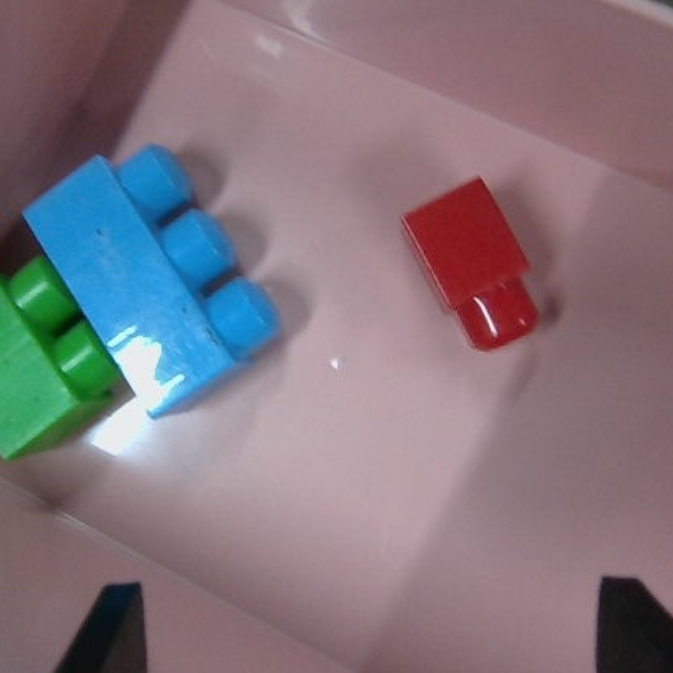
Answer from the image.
- Is the green block at pixel <26, 362> to the gripper's left or to its right?
- Left
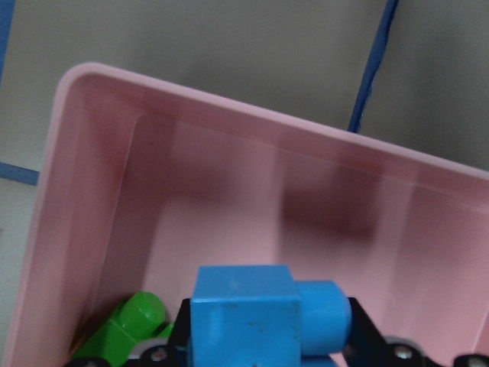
- Is the blue block at pixel <245, 307> to the gripper's left or to its right?
- Left
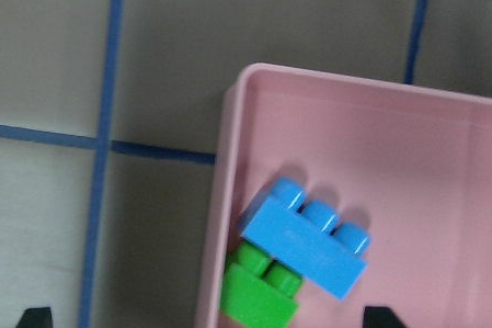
- Is the blue block at pixel <301, 240> to the gripper's left or to its right?
- Right
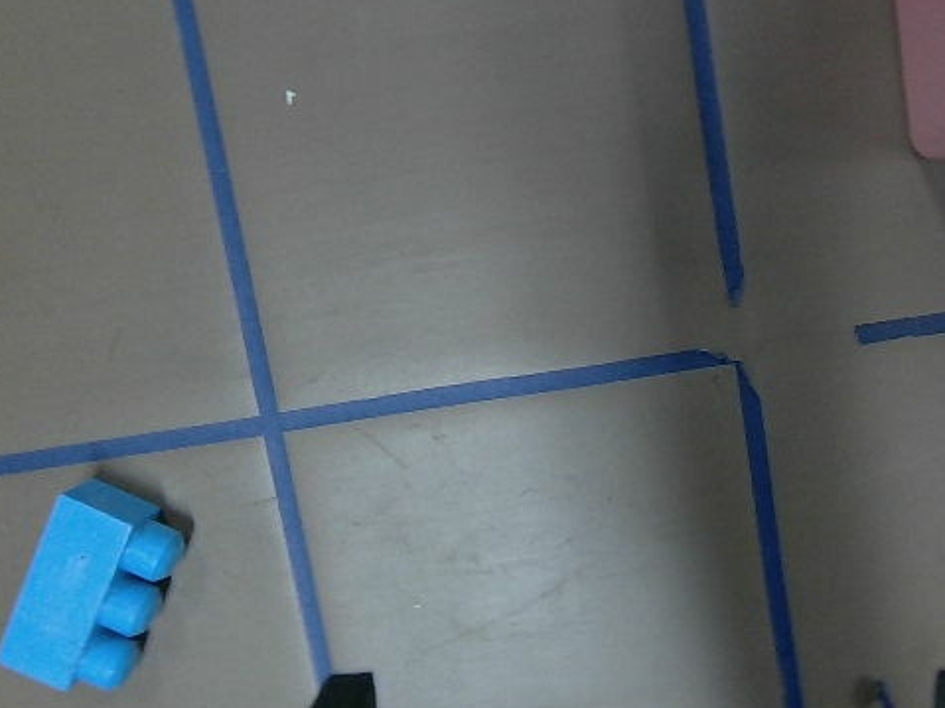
- Is the blue block at pixel <87, 592> to the gripper's left or to its right?
- Left
